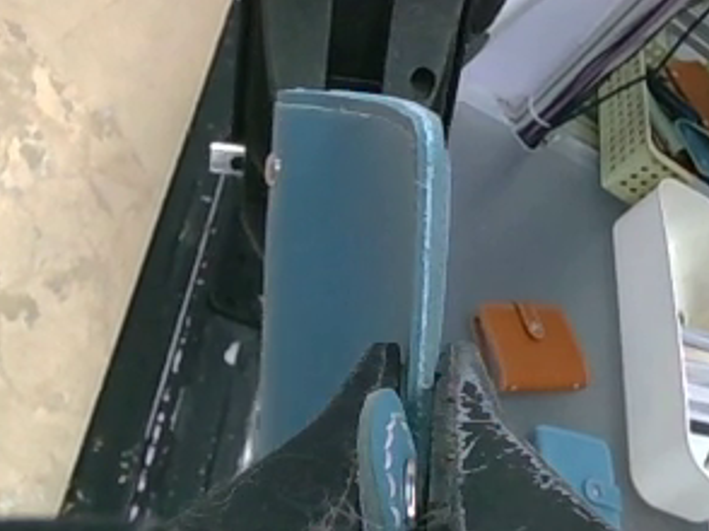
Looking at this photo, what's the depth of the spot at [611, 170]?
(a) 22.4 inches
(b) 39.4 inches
b

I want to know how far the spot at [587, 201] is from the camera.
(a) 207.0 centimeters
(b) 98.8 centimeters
b

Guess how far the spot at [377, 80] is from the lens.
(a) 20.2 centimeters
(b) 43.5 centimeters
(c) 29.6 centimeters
c

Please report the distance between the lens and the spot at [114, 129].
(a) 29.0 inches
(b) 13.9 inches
a

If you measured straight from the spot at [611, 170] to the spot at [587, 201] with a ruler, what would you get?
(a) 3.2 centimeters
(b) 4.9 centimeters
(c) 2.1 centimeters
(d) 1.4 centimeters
b

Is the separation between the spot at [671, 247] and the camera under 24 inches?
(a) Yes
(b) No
b

